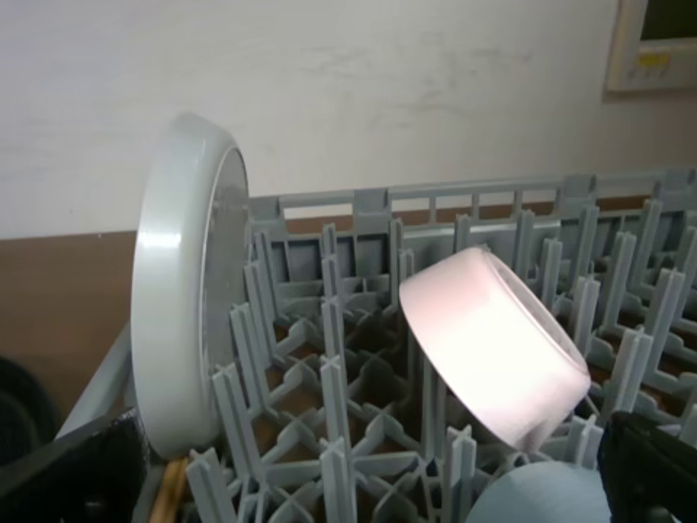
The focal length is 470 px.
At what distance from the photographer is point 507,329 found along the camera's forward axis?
220 mm

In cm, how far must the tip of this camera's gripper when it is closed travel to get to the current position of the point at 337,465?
11.0

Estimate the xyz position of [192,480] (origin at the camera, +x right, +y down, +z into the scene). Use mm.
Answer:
(-63, 88, 192)

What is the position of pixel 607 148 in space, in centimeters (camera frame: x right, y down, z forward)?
(34.3, -14.9, 60.6)

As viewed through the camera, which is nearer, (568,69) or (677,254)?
(677,254)

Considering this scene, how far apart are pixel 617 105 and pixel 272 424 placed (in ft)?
1.85

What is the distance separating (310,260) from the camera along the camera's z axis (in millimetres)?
442

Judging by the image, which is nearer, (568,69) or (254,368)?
(254,368)

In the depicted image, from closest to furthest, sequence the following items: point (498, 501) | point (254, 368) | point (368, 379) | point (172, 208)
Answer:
point (498, 501) < point (172, 208) < point (254, 368) < point (368, 379)

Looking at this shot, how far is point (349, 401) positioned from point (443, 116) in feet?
1.31

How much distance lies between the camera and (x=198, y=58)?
1.773 feet

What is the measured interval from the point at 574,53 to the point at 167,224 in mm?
544

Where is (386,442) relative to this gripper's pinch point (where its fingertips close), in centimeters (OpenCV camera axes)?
(2.0, 7.6, 19.2)

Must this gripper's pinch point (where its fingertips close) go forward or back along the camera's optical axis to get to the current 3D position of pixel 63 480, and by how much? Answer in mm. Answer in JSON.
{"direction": "back", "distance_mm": 23}

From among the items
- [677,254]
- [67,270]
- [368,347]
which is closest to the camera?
[368,347]

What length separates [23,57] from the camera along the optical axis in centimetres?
53.5

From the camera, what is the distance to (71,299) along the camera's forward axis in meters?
0.49

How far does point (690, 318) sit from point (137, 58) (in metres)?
0.61

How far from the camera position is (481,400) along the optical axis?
0.21 metres

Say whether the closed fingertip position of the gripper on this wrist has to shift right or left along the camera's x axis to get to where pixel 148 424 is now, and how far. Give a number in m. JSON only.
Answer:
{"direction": "left", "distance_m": 0.091}

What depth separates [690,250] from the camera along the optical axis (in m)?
0.38

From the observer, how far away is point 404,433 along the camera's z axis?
11.16 inches

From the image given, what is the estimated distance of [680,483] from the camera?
0.07m

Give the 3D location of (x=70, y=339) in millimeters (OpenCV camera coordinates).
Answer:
(-250, 70, 431)

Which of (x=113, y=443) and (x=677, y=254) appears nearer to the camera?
(x=113, y=443)

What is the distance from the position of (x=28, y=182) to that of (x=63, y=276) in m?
0.16
